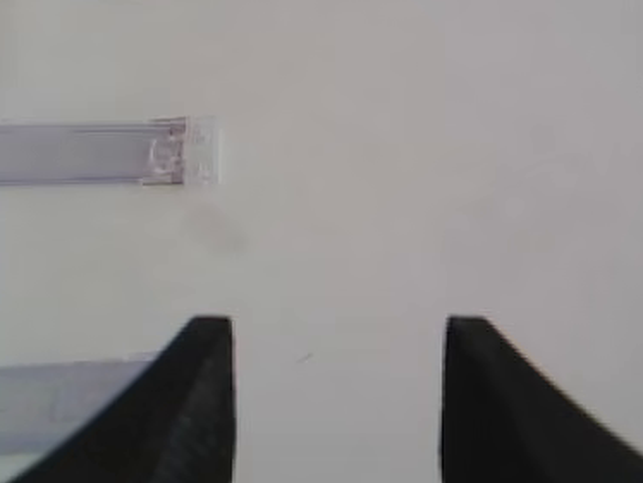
measured depth of pixel <296, 78>: 404mm
farther of pixel <587, 153> and pixel <74, 404>: Pixel <587, 153>
lens-to-pixel <380, 205> distance: 364mm
depth at pixel <2, 109>: 378mm
camera range to pixel <251, 373>: 314mm
Euclidean pixel <2, 109>–pixel <296, 78>: 135mm
Distance (pixel <587, 153>, pixel <74, 404>): 252mm
